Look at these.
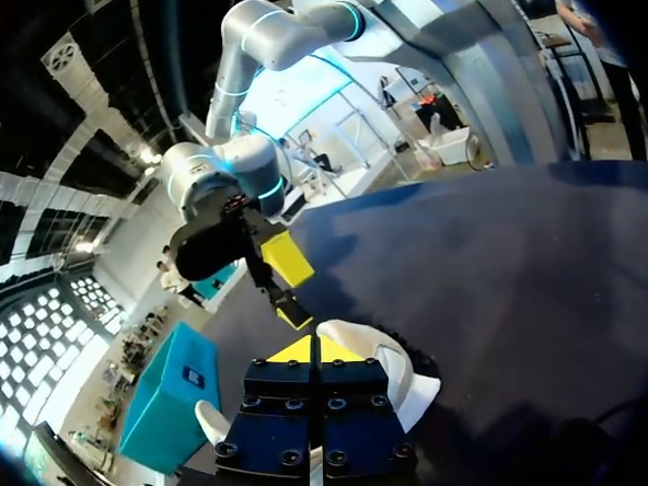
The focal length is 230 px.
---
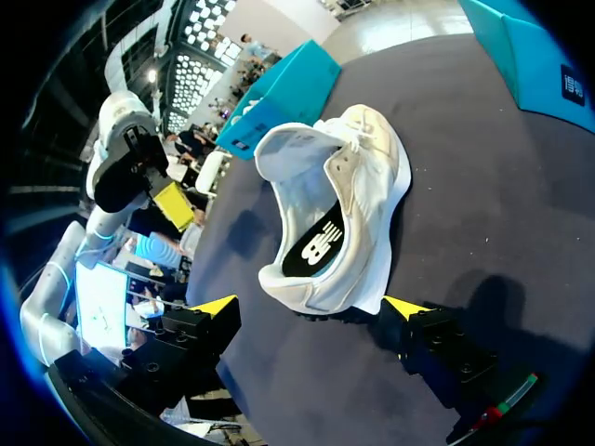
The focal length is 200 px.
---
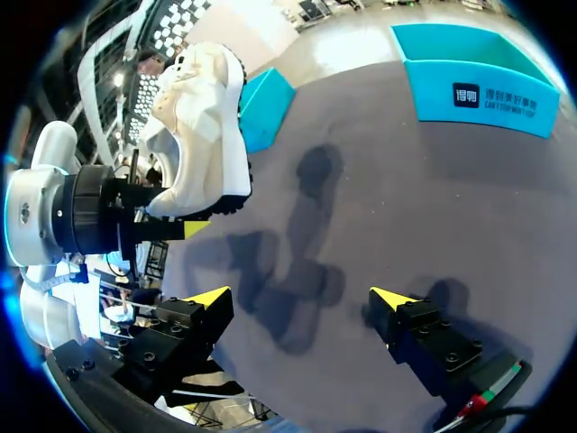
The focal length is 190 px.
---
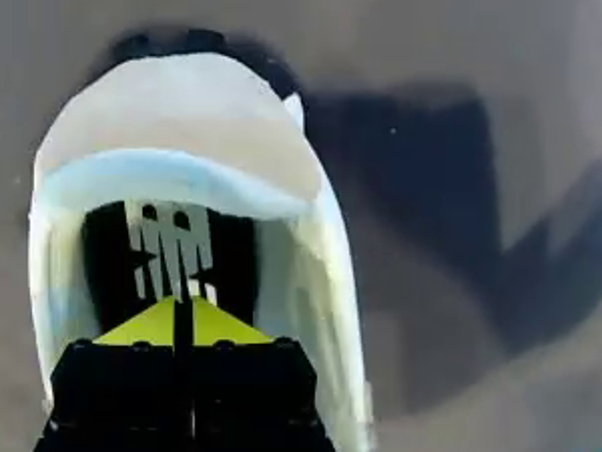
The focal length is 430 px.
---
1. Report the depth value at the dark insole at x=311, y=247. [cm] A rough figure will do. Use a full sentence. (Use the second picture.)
The dark insole at x=311, y=247 has a depth from the camera of 18 centimetres.
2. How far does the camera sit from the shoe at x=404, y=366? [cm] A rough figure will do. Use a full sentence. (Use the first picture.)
The picture puts the shoe at x=404, y=366 at a depth of 15 centimetres.
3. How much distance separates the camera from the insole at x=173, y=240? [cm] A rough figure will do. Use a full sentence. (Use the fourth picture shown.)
From the look of it, the insole at x=173, y=240 is 12 centimetres from the camera.
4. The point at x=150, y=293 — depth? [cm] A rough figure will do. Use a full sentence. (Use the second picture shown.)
Seen from the camera, the point at x=150, y=293 lies at a depth of 272 centimetres.
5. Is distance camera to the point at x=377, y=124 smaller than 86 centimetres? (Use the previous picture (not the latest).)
Yes
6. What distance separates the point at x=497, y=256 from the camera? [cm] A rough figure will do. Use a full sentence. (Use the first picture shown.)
From the look of it, the point at x=497, y=256 is 22 centimetres from the camera.
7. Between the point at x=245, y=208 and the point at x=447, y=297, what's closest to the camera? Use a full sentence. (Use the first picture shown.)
Between the point at x=245, y=208 and the point at x=447, y=297, the one more in the foreground is the point at x=245, y=208.
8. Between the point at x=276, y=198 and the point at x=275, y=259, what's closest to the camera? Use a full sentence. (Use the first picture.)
In the depth comparison of the point at x=276, y=198 and the point at x=275, y=259, the closer one is the point at x=275, y=259.
